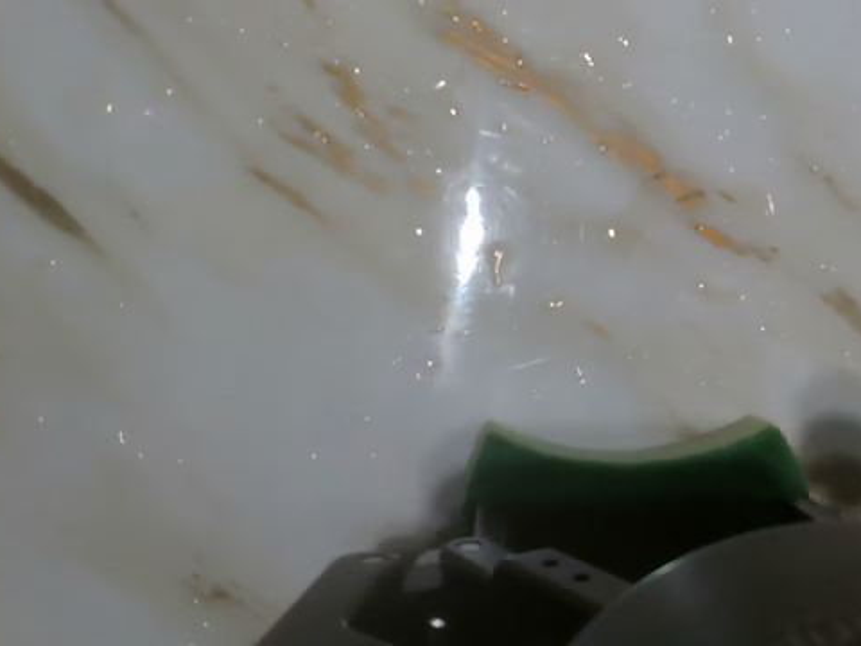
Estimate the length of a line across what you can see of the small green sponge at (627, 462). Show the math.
Actual size ≈ 8.3 cm
Edges: (466, 474), (792, 451)
Size in the image = √((792 − 466)² + (474 − 451)²) = 327 px
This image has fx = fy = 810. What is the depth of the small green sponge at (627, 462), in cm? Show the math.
Distance = focal length × actual size / size in the image = 810 × 8.3 / 327 = 20.6 cm
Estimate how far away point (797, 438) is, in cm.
25.4
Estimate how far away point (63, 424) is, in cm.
24.9
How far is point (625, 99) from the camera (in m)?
0.257
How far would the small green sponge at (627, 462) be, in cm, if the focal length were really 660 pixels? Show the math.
Distance = focal length × actual size / size in the image = 660 × 8.3 / 327 = 16.8 cm
